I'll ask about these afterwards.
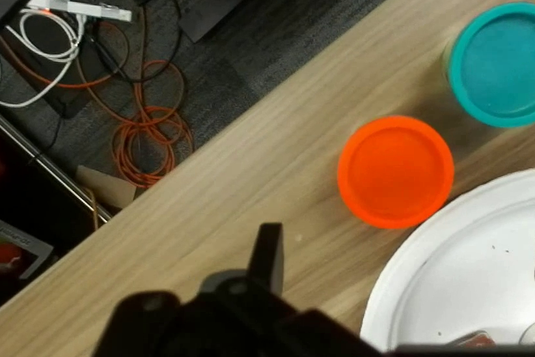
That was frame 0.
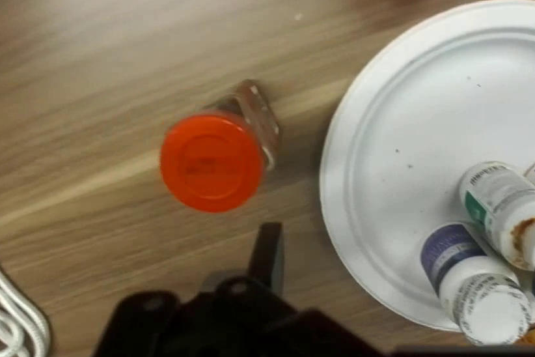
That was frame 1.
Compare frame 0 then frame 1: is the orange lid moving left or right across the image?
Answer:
left
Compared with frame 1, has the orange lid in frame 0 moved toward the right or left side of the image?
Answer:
right
